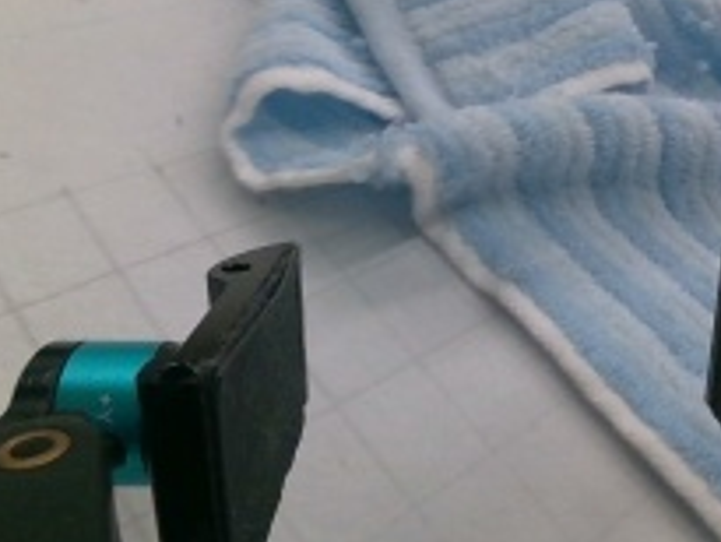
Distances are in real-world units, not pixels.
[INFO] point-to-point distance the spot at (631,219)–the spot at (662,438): 6 centimeters
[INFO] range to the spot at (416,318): 16 centimeters
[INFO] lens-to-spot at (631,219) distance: 19 centimeters
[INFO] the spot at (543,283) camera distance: 17 centimeters
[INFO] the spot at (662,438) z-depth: 15 centimeters
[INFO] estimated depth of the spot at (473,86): 20 centimeters
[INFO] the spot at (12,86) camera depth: 19 centimeters
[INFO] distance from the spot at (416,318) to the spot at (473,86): 7 centimeters
